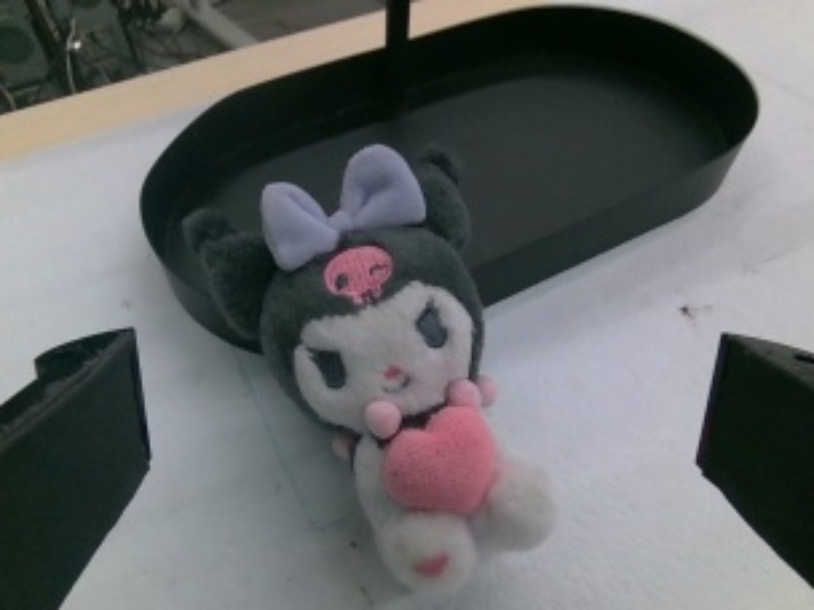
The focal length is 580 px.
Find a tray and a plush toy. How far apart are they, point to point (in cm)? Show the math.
Tray: at (590, 108), depth ≈ 31.8 cm
Plush toy: at (346, 287), depth ≈ 15.6 cm
Gap in the image plane ≈ 16.8 cm
Depth gap = 31.8 - 15.6 = 16.2 cm
Distance = √(gap in the image plane² + depth gap²) = √(16.8² + 16.2²) = 23.3 cm
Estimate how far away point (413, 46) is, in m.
0.32
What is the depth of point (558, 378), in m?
0.22
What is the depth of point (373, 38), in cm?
40.6
